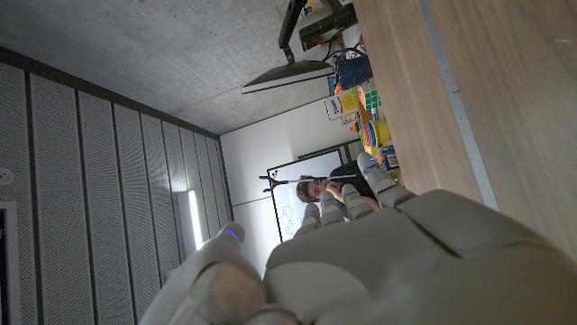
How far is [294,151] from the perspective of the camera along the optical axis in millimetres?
2626

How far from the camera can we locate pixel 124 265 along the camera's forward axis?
1327mm

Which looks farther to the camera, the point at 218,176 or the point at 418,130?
the point at 218,176

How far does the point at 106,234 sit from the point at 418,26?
1733 mm

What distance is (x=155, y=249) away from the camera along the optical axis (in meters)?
1.560

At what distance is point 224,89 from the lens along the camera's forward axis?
1843 millimetres

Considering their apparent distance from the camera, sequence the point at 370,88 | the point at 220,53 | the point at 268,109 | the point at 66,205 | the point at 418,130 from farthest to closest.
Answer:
1. the point at 268,109
2. the point at 220,53
3. the point at 66,205
4. the point at 370,88
5. the point at 418,130

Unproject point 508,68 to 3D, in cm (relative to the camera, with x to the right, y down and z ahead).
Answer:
(17.1, -6.9, 15.2)

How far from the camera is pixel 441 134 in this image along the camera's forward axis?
275 millimetres

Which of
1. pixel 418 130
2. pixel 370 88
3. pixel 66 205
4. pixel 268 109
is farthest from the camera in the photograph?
pixel 268 109

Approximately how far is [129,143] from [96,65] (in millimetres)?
503

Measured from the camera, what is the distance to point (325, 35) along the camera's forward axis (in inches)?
30.57

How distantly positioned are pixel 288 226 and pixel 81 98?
2014 millimetres

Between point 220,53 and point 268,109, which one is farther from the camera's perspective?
point 268,109

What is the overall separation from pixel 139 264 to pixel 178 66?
1.324 meters

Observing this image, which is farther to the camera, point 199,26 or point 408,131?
point 199,26

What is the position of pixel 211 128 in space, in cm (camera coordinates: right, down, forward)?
(-92.0, -45.7, 253.8)

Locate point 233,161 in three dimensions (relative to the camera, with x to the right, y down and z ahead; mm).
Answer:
(-691, -86, 2760)

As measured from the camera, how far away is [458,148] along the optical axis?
9.62 inches

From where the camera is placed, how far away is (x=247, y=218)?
264.6 cm

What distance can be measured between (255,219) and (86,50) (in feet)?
6.802

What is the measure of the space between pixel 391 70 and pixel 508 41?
26.6 centimetres

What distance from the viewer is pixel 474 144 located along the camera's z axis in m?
0.214
